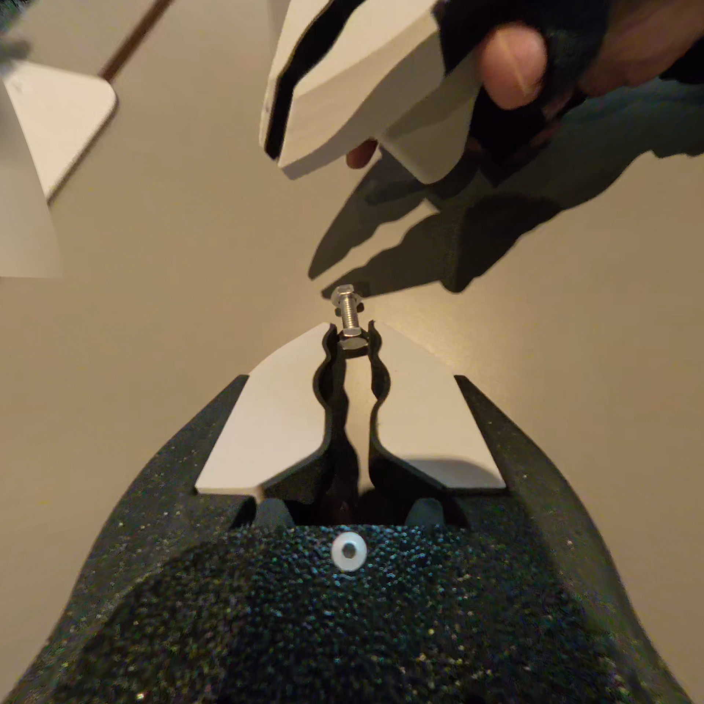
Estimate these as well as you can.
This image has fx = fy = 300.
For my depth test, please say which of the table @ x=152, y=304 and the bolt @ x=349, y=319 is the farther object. The table, by depth.
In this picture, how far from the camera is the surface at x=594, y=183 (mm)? Its depth is about 154 millimeters.
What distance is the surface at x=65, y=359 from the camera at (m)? The camera is 0.179 meters from the surface at x=65, y=359.
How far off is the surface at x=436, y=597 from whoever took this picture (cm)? Somewhere near 4.5 centimeters.
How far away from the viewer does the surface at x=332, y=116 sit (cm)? Roughly 8.5 centimeters.
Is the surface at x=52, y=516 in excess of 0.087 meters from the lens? Yep.
